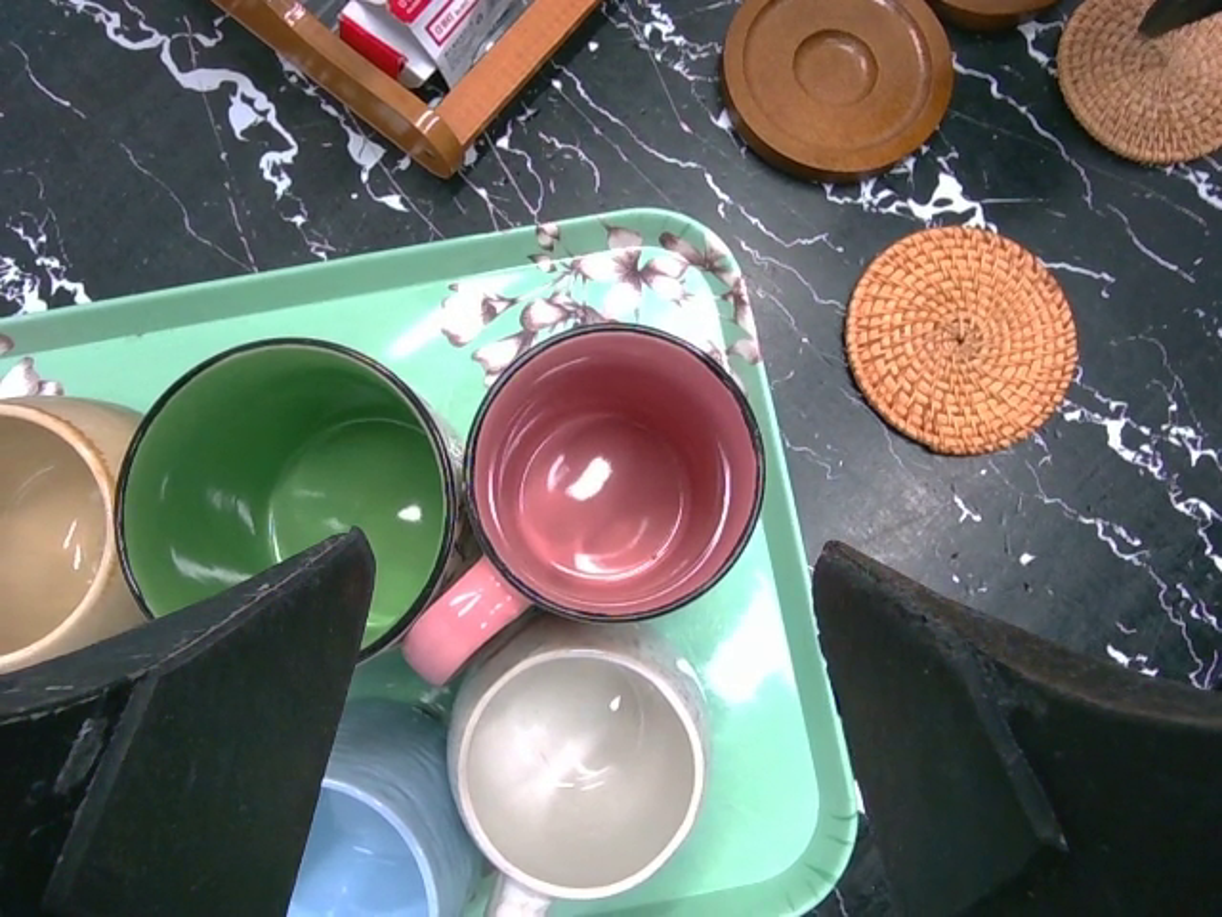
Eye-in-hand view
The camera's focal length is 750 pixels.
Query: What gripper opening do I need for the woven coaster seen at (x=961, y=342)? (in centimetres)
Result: about 10.5 centimetres
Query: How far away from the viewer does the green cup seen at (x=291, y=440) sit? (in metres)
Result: about 0.301 metres
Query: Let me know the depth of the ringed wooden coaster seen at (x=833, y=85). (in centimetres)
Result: about 35.4 centimetres
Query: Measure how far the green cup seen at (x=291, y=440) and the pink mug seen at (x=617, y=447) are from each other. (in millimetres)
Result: about 134 millimetres
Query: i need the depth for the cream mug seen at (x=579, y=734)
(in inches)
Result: about 12.1 inches
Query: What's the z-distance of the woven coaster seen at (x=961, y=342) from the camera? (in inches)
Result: about 13.5 inches
